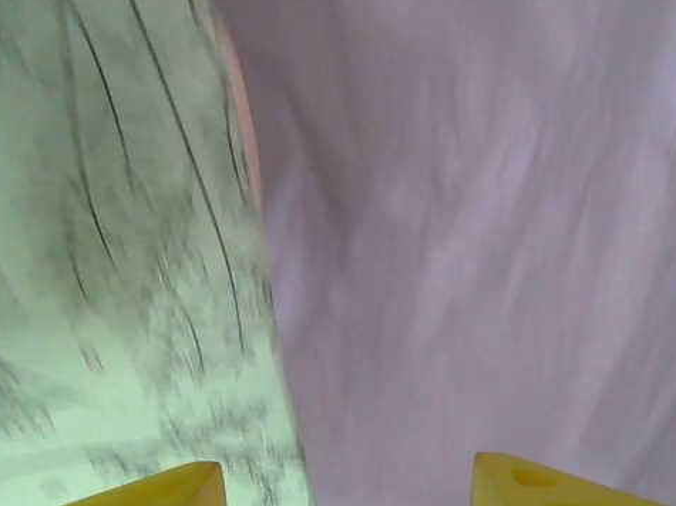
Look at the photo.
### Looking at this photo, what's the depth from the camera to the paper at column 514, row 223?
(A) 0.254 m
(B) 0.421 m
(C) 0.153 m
C

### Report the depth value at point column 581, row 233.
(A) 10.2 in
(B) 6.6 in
B

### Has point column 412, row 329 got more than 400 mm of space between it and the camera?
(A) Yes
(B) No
B

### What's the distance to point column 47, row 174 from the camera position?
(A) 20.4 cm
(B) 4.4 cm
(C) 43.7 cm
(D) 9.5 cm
D

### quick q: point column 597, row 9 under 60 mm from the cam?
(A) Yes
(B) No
B

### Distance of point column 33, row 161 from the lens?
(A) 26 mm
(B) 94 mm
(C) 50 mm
B

